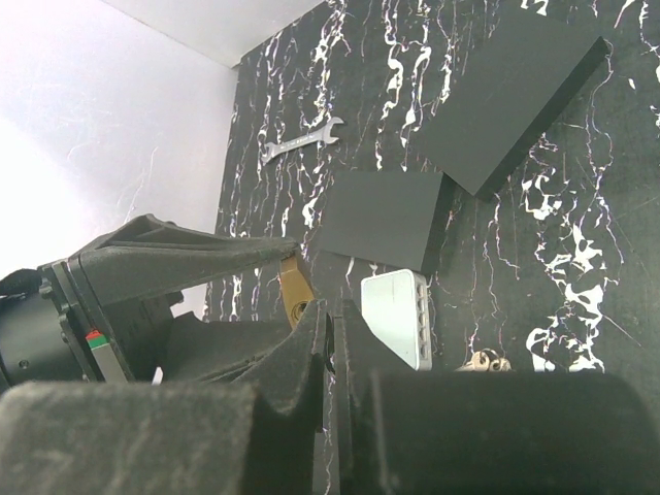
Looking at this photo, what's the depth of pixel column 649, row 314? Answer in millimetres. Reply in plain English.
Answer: Pixel column 649, row 314 is at a depth of 309 millimetres.
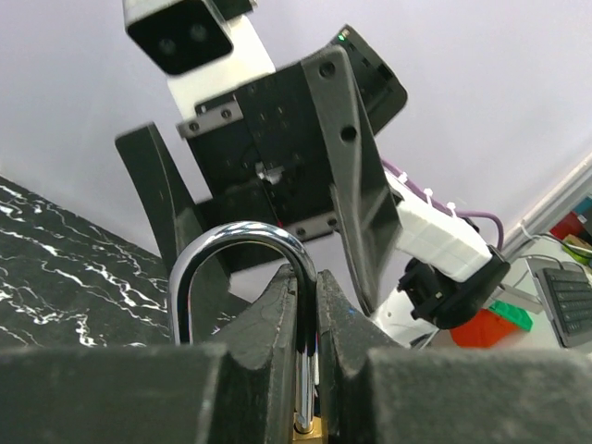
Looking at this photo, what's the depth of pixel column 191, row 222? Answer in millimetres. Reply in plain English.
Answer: Pixel column 191, row 222 is at a depth of 216 millimetres.
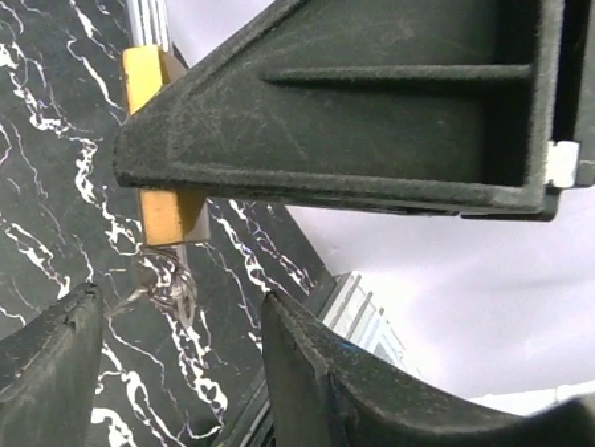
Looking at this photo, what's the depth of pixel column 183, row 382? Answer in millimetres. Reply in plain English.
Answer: Pixel column 183, row 382 is at a depth of 526 millimetres.
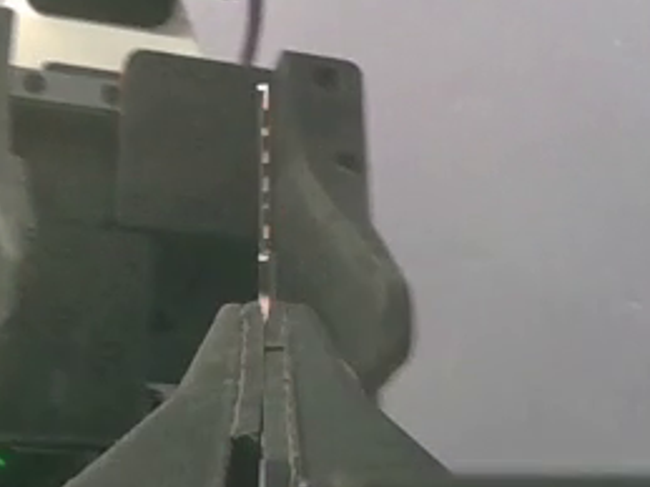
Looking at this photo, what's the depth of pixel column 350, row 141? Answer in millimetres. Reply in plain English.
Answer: Pixel column 350, row 141 is at a depth of 258 millimetres.
